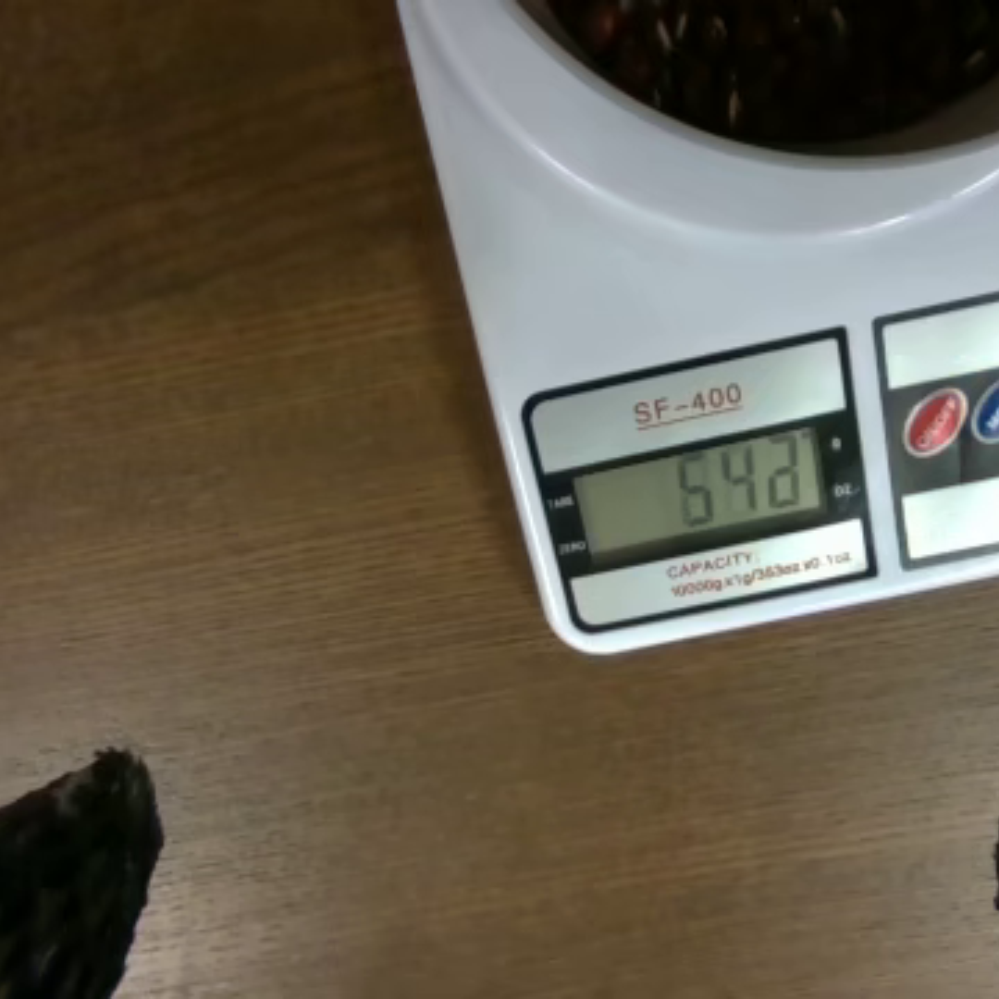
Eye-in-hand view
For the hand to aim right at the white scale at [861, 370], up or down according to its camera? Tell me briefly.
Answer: The answer is up.
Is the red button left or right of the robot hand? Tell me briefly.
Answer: Right, no doubt.
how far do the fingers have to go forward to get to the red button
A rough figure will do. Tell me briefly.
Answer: 107 mm from the fingertips.
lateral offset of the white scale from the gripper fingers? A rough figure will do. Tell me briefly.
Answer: 55 mm right.
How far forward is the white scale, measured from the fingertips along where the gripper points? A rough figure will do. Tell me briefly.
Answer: Estimated 109 mm.
